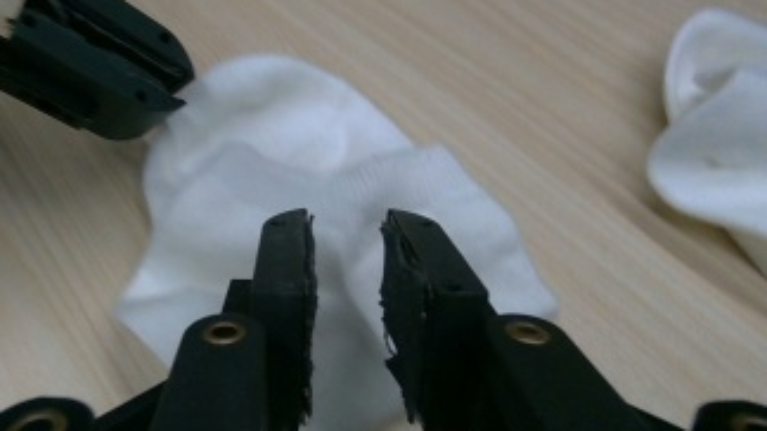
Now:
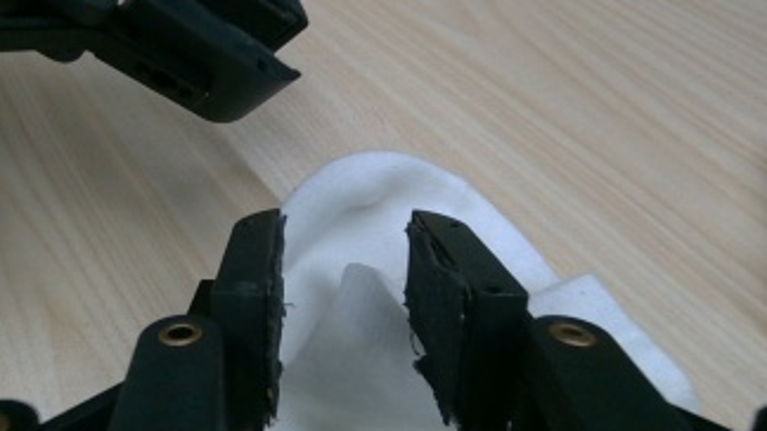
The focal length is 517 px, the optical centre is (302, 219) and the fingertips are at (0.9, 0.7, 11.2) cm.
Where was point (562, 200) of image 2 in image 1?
[443, 103]
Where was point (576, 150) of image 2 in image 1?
[461, 62]
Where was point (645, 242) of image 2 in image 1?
[515, 135]
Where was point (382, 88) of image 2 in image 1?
[284, 15]
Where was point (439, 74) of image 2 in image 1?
[339, 2]
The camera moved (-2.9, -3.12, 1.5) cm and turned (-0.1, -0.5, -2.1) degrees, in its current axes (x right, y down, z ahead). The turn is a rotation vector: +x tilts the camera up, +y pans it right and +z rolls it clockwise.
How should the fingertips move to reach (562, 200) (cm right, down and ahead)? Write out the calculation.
Same point in image 1: (443, 103)
Lens distortion: small
With the camera's turn undone = (443, 103) rotated by (0.1, 0.5, 2.1) degrees = (452, 107)
Shift in x = 452 - 562 = -110 px
Pixels from centre = 452 - 302 = 150 px
Depth = (focal length * move right - pixels from centre * move ahead) / shift = (517 * (-2.9) - 150 * 1.5) / (-110) = (-1499.3 - 225) / (-110) = -1724.3 / (-110) = 15.7 cm
Right of the camera = (x - centre x) * depth / focal length = (562 - 302) * 15.7 / 517 = 7.9 cm
Down from the camera = (y - centre y) * depth / focal length = (200 - 219) * 15.7 / 517 = -0.6 cm
From the fingertips = (right, down, depth) - fingertips = (7.9, -0.6, 15.7) - (0.9, 0.7, 11.2) = (7.0, -1.3, 4.5) cm
Between the fingers? no
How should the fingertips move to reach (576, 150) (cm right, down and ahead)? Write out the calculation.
Same point in image 1: (461, 62)
Lens distortion: small
With the camera's turn undone = (461, 62) rotated by (0.1, 0.5, 2.1) degrees = (472, 67)
Shift in x = 472 - 576 = -104 px
Pixels from centre = 472 - 302 = 170 px
Depth = (focal length * move right - pixels from centre * move ahead) / shift = (517 * (-2.9) - 170 * 1.5) / (-104) = (-1499.3 - 255) / (-104) = -1754.3 / (-104) = 16.9 cm
Right of the camera = (x - centre x) * depth / focal length = (576 - 302) * 16.9 / 517 = 9.0 cm
Down from the camera = (y - centre y) * depth / focal length = (150 - 219) * 16.9 / 517 = -2.3 cm
From the fingertips = (right, down, depth) - fingertips = (9.0, -2.3, 16.9) - (0.9, 0.7, 11.2) = (8.1, -3.0, 5.7) cm
Between the fingers? no
